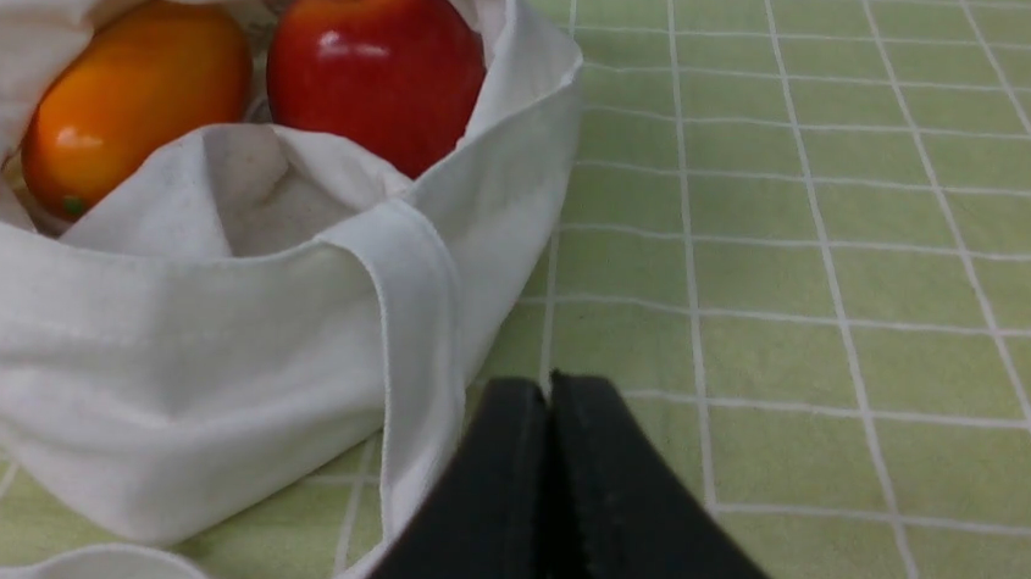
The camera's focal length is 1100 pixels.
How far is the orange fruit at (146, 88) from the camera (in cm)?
36.8
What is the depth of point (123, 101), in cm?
34.1
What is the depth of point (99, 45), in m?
0.357
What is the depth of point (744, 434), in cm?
31.2
